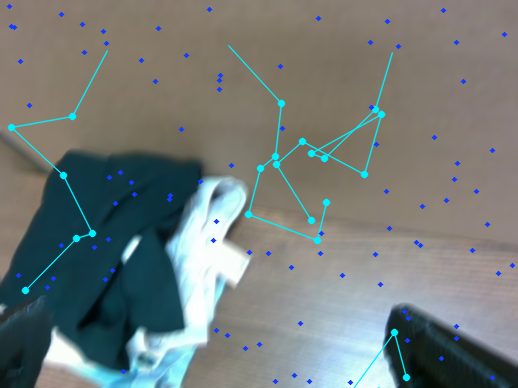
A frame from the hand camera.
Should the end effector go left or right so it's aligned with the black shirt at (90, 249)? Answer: left
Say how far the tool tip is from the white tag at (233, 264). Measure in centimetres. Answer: 32.8
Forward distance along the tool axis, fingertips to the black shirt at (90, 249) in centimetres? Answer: 23.3
